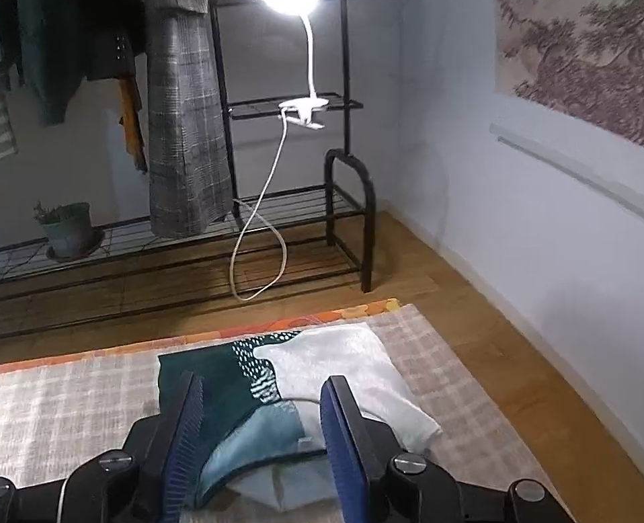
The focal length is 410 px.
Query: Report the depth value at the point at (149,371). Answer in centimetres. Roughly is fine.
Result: about 54 cm
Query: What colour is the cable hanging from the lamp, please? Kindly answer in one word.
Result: White
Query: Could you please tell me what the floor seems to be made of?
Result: Wood or wood-effect boards
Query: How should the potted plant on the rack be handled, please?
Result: Gently, keeping the pot upright
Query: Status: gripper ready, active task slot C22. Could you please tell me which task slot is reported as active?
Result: C22
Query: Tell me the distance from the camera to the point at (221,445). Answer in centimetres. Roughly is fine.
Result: about 37 cm
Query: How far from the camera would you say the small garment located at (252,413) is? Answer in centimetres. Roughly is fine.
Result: about 41 cm
